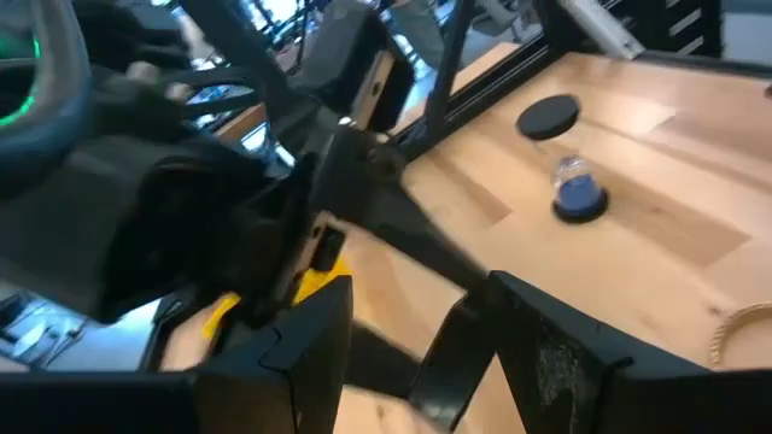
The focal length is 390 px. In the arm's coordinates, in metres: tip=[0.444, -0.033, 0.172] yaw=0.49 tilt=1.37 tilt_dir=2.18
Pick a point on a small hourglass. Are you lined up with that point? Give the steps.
Small hourglass: pixel (548, 119)
Going straight down, the gripper lands at: (464, 338)
Offset right in the image ~ 0.079 m
Offset up in the image ~ 0.198 m
Image right, in the arm's axes = (cos(yaw), sin(yaw)) = (cos(0.49), sin(0.49)) = (0.882, 0.471)
Image up, in the arm's axes = (-sin(yaw), cos(yaw)) = (-0.471, 0.882)
Move = offset right * image right + offset up * image up = 0.079 * (0.882, 0.471) + 0.198 * (-0.471, 0.882) = (-0.024, 0.212) m
New position = tip + move = (0.444, -0.033) + (-0.024, 0.212) = (0.420, 0.179) m
Distance to move = sqrt((-0.024)**2 + 0.212**2) = 0.213 m
Lined up (within 0.02 m)? 0.213 >= 0.02, so no
